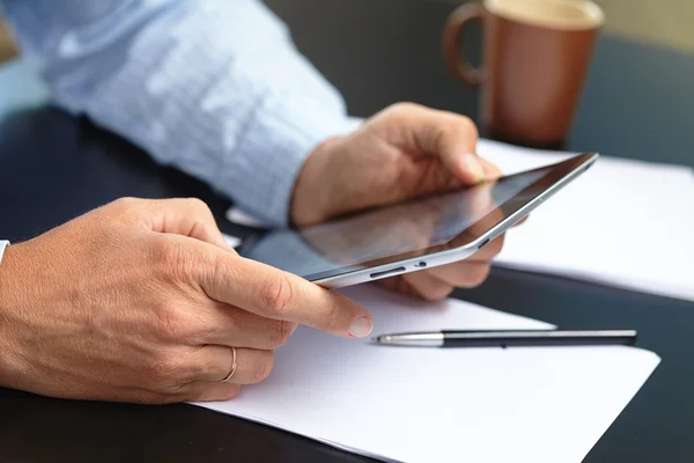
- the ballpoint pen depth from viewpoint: 734 mm
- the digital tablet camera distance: 736 mm
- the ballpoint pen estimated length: 142 mm
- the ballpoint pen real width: 9 mm
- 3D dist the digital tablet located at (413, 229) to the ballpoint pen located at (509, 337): 79 mm
